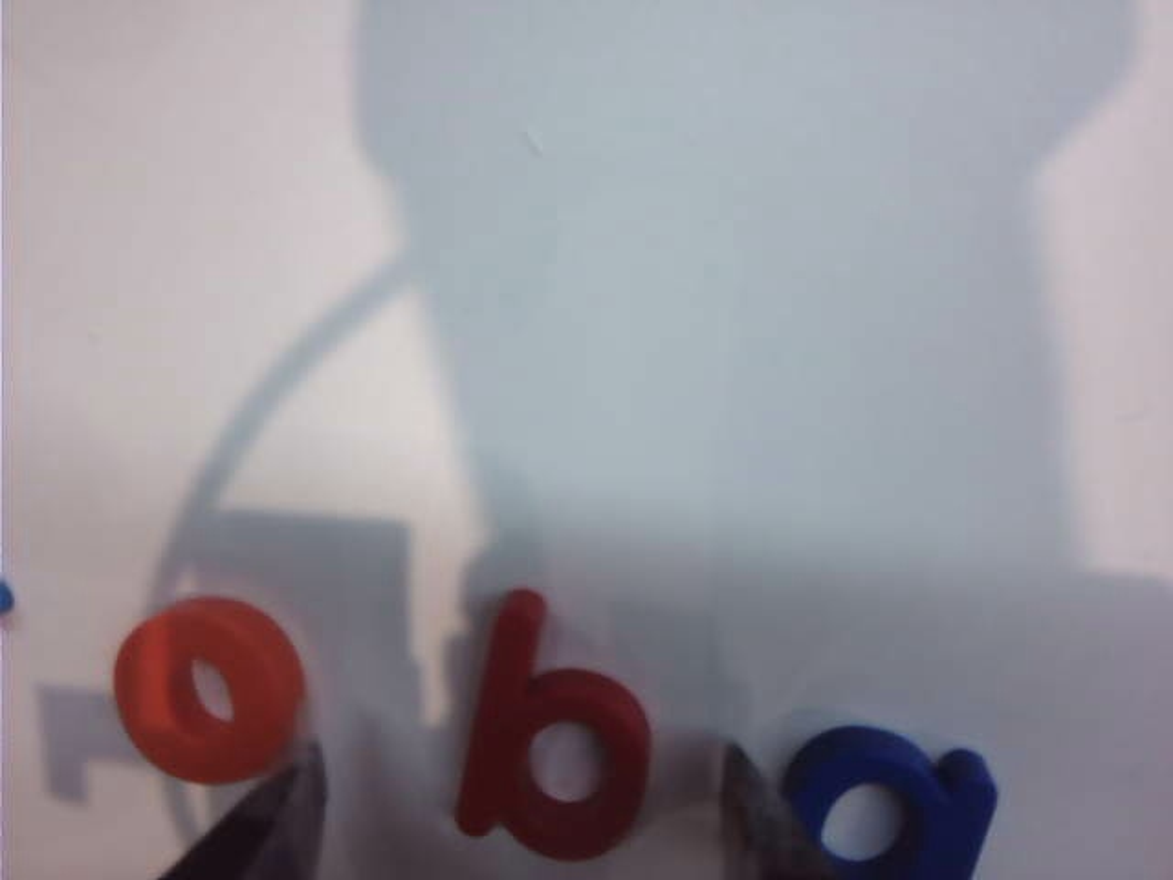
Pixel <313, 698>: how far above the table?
0.0 centimeters
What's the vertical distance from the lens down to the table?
9.7 centimeters
